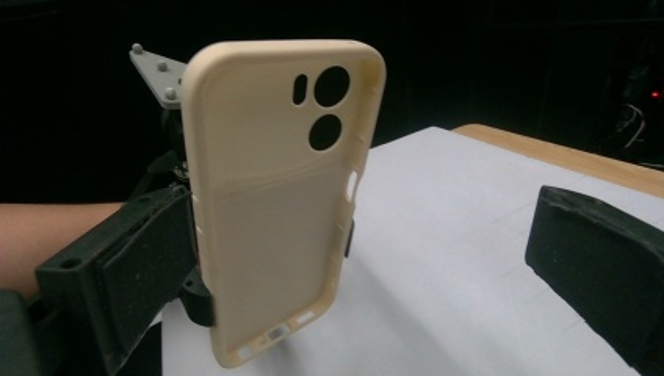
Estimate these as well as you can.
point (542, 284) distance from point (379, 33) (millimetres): 1209
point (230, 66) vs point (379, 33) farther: point (379, 33)
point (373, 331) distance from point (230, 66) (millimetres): 234
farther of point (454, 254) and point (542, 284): point (454, 254)
